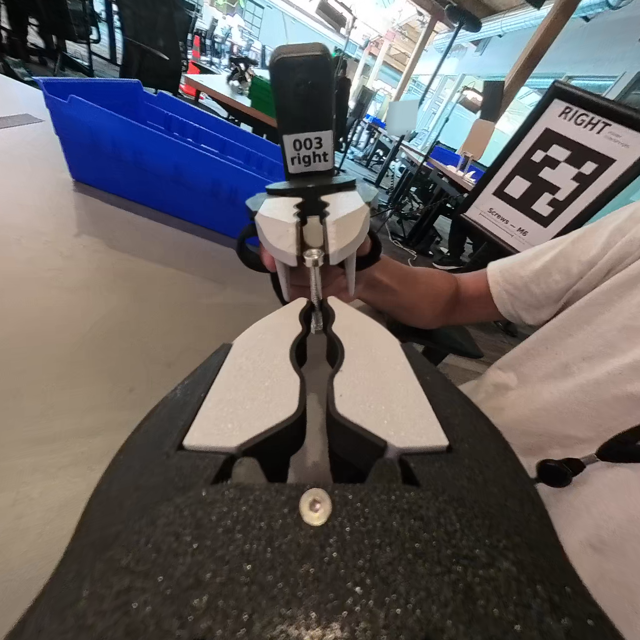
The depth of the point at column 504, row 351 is 219.1 centimetres.
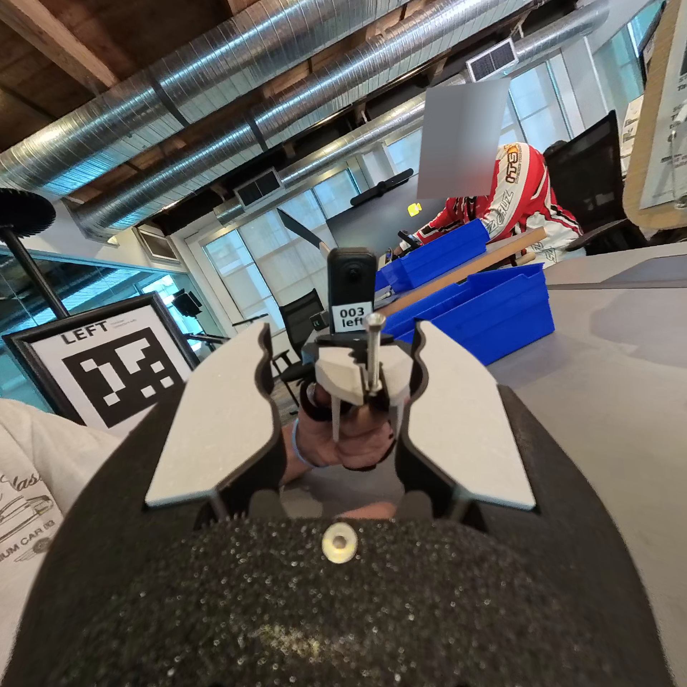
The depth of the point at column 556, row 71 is 461.3 centimetres.
